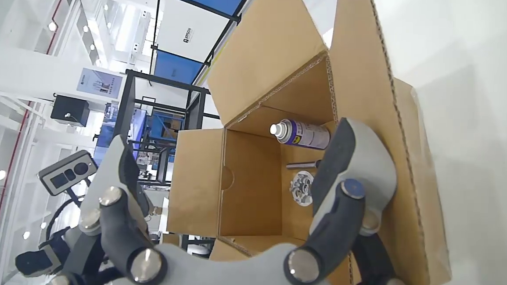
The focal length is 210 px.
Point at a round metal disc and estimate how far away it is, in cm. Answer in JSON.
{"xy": [301, 189], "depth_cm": 35.9}
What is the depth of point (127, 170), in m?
0.096
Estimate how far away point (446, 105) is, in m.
0.241
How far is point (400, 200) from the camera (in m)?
0.077
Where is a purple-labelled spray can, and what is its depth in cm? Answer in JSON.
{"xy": [306, 135], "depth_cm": 35.6}
